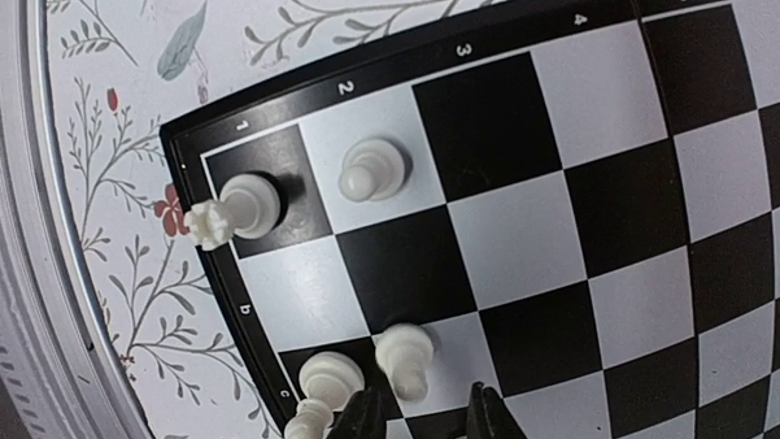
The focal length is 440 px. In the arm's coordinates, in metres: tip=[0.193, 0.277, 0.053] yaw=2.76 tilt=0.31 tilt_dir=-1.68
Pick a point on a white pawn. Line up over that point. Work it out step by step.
White pawn: pixel (409, 359)
Spot straight below the gripper: (430, 356)
Offset right in the picture ~ -0.005 m
Offset up in the picture ~ 0.001 m
Picture right, in the arm's axes = (cos(yaw), sin(yaw)) = (cos(2.76), sin(2.76)) = (-0.928, 0.372)
Picture up, in the arm's axes = (-sin(yaw), cos(yaw)) = (-0.372, -0.928)
Move = offset right * picture right + offset up * picture up = -0.005 * (-0.928, 0.372) + 0.001 * (-0.372, -0.928) = (0.004, -0.003) m
Goal = tip + move = (0.193, 0.277) + (0.004, -0.003) = (0.197, 0.274) m
Length of the move = sqrt(0.004**2 + (-0.003)**2) = 0.005 m
Lined up before the move (within 0.02 m)? 0.005 < 0.02, so yes
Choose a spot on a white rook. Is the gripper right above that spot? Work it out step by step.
White rook: pixel (248, 207)
Spot straight below the gripper: (430, 356)
Offset right in the picture ~ -0.046 m
Offset up in the picture ~ 0.044 m
Picture right, in the arm's axes = (cos(yaw), sin(yaw)) = (cos(2.76), sin(2.76)) = (-0.928, 0.372)
Picture up, in the arm's axes = (-sin(yaw), cos(yaw)) = (-0.372, -0.928)
Move = offset right * picture right + offset up * picture up = -0.046 * (-0.928, 0.372) + 0.044 * (-0.372, -0.928) = (0.026, -0.058) m
Goal = tip + move = (0.193, 0.277) + (0.026, -0.058) = (0.219, 0.219) m
Length of the move = sqrt(0.026**2 + (-0.058)**2) = 0.064 m
Lined up (within 0.02 m)? 0.064 >= 0.02, so no
